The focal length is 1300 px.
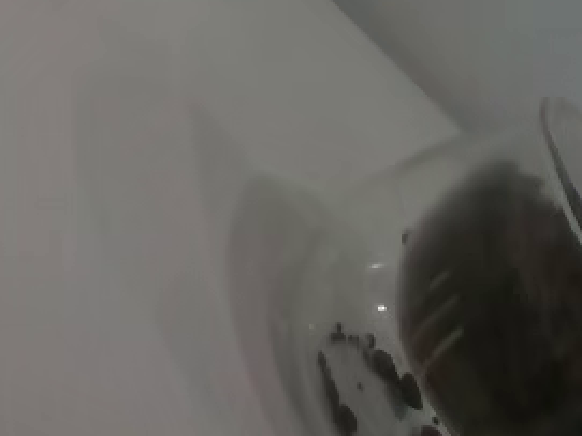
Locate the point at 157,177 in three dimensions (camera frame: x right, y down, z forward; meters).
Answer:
(-0.030, -0.009, 0.292)

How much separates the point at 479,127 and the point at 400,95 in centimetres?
6.7

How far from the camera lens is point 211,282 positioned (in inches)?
11.27

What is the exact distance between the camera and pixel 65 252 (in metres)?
0.245

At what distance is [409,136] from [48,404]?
274 millimetres

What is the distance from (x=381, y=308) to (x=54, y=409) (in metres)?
0.111

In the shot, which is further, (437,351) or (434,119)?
(434,119)

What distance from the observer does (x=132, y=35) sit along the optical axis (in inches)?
12.63

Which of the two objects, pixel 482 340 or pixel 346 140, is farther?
pixel 346 140

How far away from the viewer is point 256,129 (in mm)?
355

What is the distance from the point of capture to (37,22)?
0.284m

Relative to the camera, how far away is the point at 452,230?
0.918ft

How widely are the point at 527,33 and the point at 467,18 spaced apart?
2.5cm

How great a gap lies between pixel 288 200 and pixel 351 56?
0.422 feet

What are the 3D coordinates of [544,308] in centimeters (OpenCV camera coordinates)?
(5.0, 1.8, 26.0)

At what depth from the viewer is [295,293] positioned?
0.318 meters

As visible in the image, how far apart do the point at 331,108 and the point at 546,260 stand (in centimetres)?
16.5

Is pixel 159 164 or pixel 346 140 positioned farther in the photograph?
pixel 346 140

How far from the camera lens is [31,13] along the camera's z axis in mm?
283

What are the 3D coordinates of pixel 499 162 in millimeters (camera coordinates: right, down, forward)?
(45, -12, 285)

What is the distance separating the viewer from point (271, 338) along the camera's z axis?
296 millimetres
